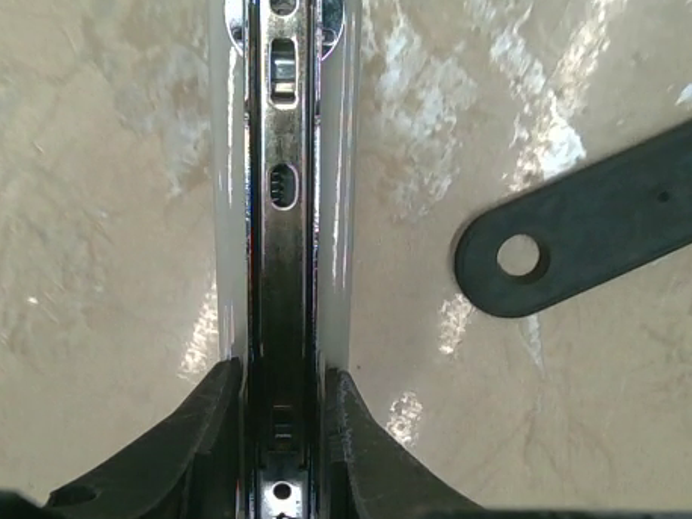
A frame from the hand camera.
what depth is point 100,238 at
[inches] 8.9 inches
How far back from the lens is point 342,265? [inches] 5.6 inches
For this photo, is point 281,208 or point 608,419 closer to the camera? Point 281,208
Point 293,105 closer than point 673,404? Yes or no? Yes
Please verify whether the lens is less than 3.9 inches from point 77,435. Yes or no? No
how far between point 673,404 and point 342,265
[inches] 6.6 inches
